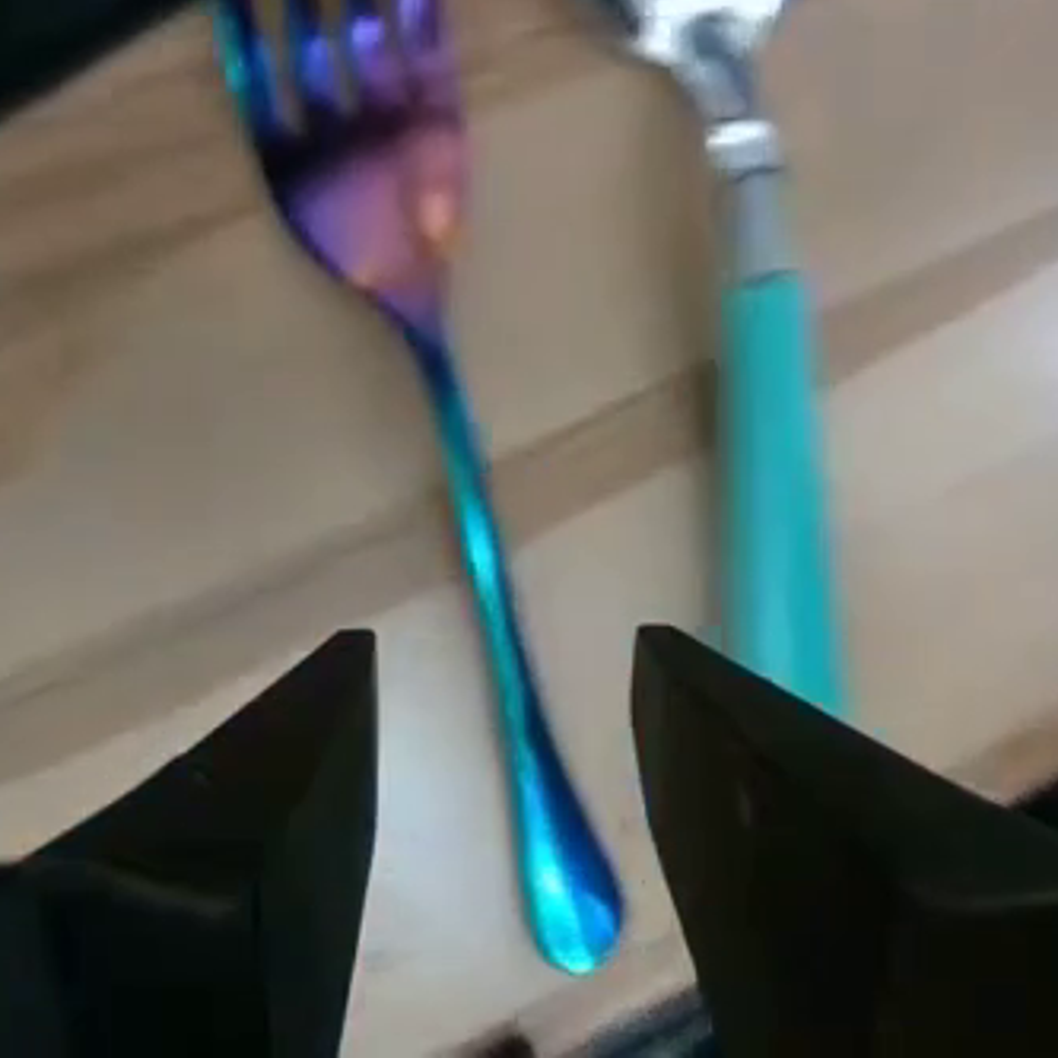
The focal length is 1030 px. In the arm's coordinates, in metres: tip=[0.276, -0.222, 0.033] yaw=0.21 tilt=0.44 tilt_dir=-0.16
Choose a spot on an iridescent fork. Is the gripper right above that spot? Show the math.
Iridescent fork: pixel (459, 452)
Going straight down, the gripper lands at: (369, 494)
Error right in the picture ≈ 0.012 m
Error up in the picture ≈ 0.007 m
Picture right, in the arm's axes = (cos(yaw), sin(yaw)) = (cos(0.21), sin(0.21)) = (0.978, 0.208)
Picture up, in the arm's axes = (-sin(yaw), cos(yaw)) = (-0.208, 0.978)
Move = error right × picture right + error up × picture up = 0.012 × (0.978, 0.208) + 0.007 × (-0.208, 0.978) = (0.010, 0.009) m
Goal = tip + move = (0.276, -0.222) + (0.010, 0.009) = (0.286, -0.213) m
Distance to move = √(0.010² + 0.009²) = 0.013 m
Lined up (within 0.02 m)? 0.013 < 0.02, so yes
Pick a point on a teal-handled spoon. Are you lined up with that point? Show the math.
Teal-handled spoon: pixel (770, 420)
Going straight down, the gripper lands at: (369, 494)
Error right in the picture ≈ 0.058 m
Error up in the picture ≈ 0.006 m
Picture right, in the arm's axes = (cos(yaw), sin(yaw)) = (cos(0.21), sin(0.21)) = (0.978, 0.208)
Picture up, in the arm's axes = (-sin(yaw), cos(yaw)) = (-0.208, 0.978)
Move = error right × picture right + error up × picture up = 0.058 × (0.978, 0.208) + 0.006 × (-0.208, 0.978) = (0.055, 0.018) m
Goal = tip + move = (0.276, -0.222) + (0.055, 0.018) = (0.331, -0.204) m
Distance to move = √(0.055² + 0.018²) = 0.058 m
Lined up (within 0.02 m)? 0.058 ≥ 0.02, so no
